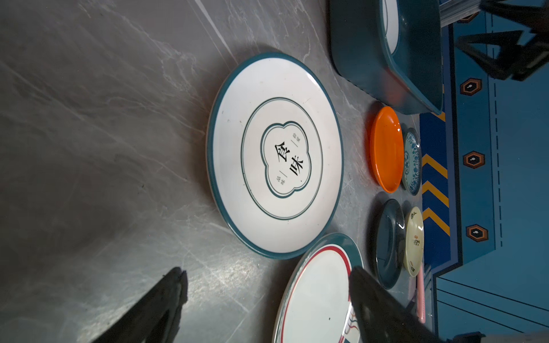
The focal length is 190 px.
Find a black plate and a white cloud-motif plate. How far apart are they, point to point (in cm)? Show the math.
Black plate: pixel (389, 236), depth ≈ 38.5 cm
White cloud-motif plate: pixel (275, 147), depth ≈ 19.5 cm
Offset across the image ≈ 28.0 cm
Depth offset = 38.5 − 19.5 = 19.0 cm
Straight-line distance = √(offset across the image² + depth offset²) = √(28.0² + 19.0²) = 33.8 cm
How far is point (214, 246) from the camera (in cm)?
15.5
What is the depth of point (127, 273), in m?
0.118
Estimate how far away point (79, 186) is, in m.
0.105
